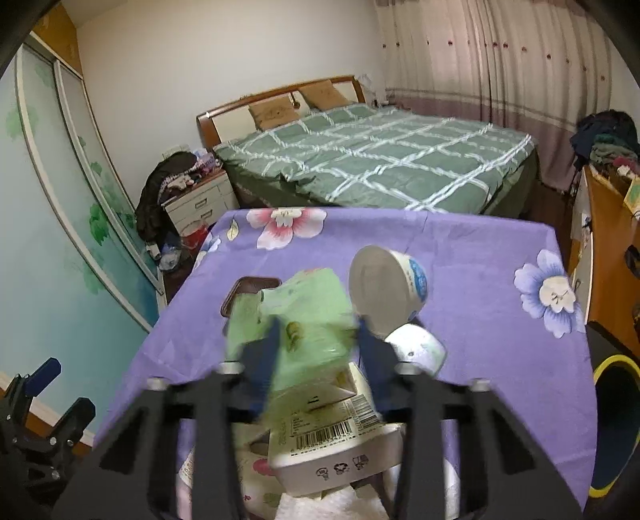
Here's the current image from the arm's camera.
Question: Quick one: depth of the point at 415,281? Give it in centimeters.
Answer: 21 cm

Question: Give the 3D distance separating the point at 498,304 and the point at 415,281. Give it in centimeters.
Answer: 14 cm

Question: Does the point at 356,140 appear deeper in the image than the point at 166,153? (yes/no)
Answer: no

